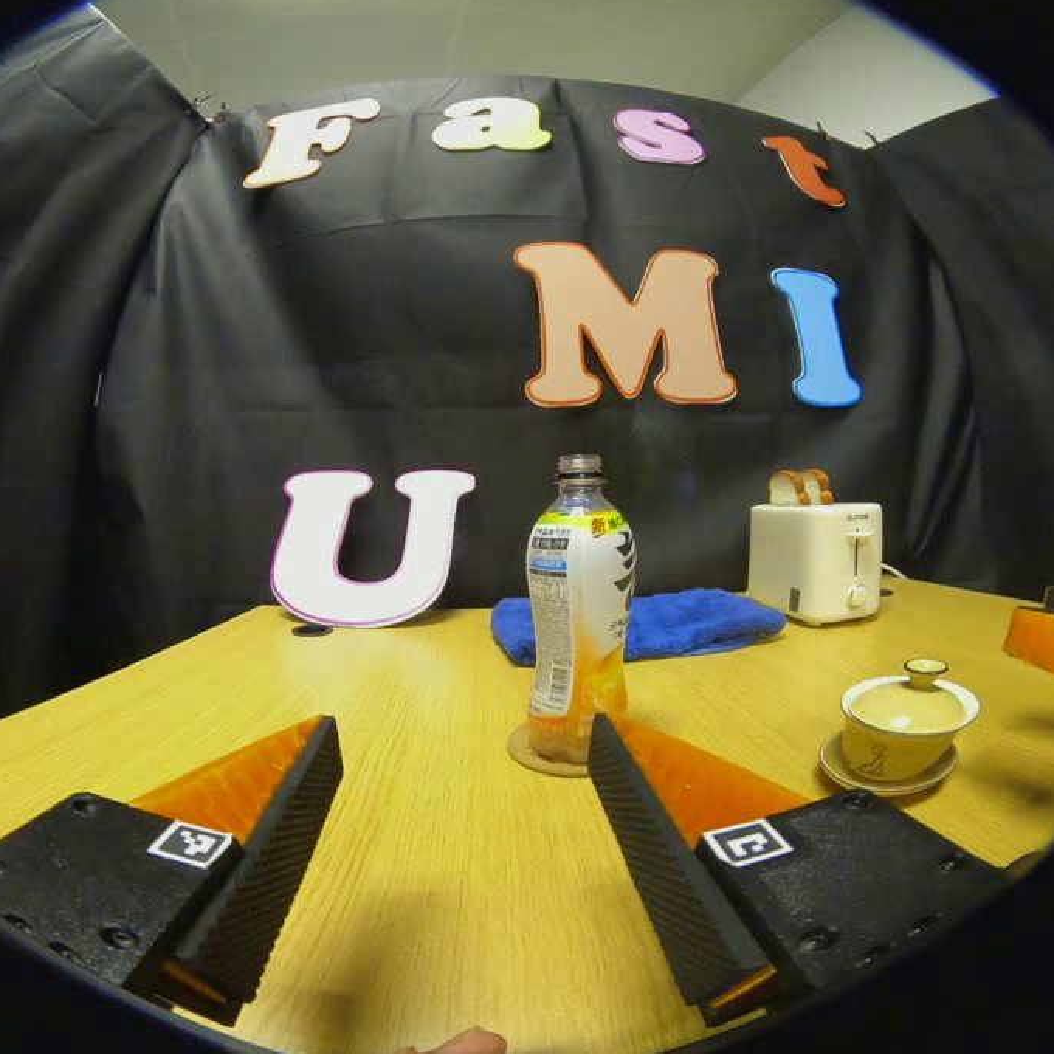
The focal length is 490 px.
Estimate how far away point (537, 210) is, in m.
0.75
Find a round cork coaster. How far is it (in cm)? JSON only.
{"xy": [526, 757], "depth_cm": 27.1}
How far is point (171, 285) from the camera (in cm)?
68.7
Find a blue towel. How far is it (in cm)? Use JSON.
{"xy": [698, 620], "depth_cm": 49.4}
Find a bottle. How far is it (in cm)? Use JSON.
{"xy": [582, 555], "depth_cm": 25.3}
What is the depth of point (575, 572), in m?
0.25
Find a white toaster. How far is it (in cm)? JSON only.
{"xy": [816, 543], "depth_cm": 48.6}
